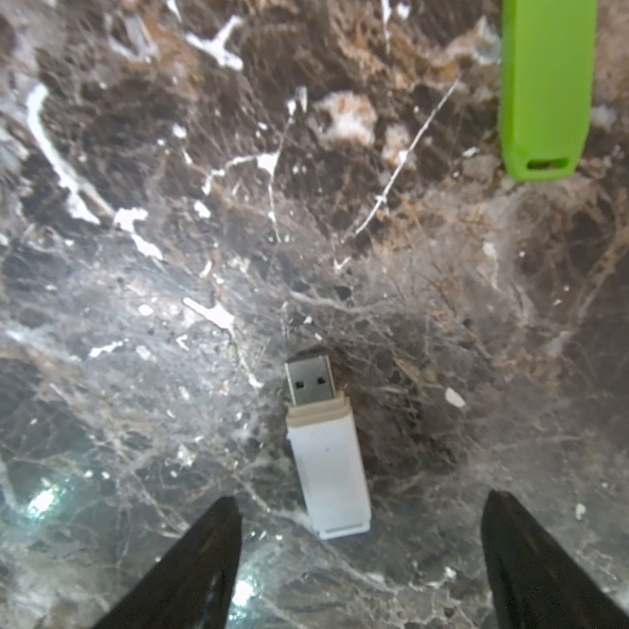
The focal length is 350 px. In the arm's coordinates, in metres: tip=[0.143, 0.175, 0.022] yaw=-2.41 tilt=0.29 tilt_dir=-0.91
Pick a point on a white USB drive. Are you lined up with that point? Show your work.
White USB drive: pixel (327, 463)
Going straight down, the gripper lands at: (364, 495)
Error right in the image ≈ -0.010 m
Error up in the image ≈ 0.009 m
Image right, in the arm's axes = (cos(yaw), sin(yaw)) = (cos(-2.41), sin(-2.41)) = (-0.744, -0.668)
Image up, in the arm's axes = (-sin(yaw), cos(yaw)) = (0.668, -0.744)
Move = error right * image right + error up * image up = -0.010 * (-0.744, -0.668) + 0.009 * (0.668, -0.744) = (0.013, 0.000) m
Target = tip + move = (0.143, 0.175) + (0.013, 0.000) = (0.156, 0.175) m
Length of the move = sqrt(0.013^2 + 0.000^2) = 0.013 m
Lined up (within 0.02 m)? 0.013 < 0.02, so yes
